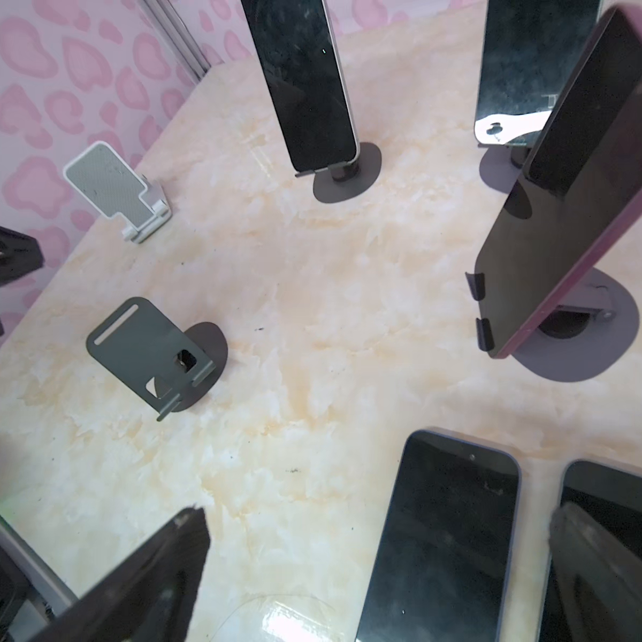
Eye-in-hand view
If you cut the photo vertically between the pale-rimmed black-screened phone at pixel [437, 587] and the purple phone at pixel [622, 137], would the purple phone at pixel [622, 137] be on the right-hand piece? Yes
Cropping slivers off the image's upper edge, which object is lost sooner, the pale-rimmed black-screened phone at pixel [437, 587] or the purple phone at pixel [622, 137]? The purple phone
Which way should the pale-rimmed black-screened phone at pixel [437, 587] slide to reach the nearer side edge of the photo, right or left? Right
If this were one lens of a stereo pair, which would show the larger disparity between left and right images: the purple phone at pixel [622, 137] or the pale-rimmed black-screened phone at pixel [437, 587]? The purple phone
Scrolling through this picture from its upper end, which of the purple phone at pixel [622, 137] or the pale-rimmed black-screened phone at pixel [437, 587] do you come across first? The purple phone
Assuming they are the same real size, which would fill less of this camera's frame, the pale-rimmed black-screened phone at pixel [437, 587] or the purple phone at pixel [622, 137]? The pale-rimmed black-screened phone
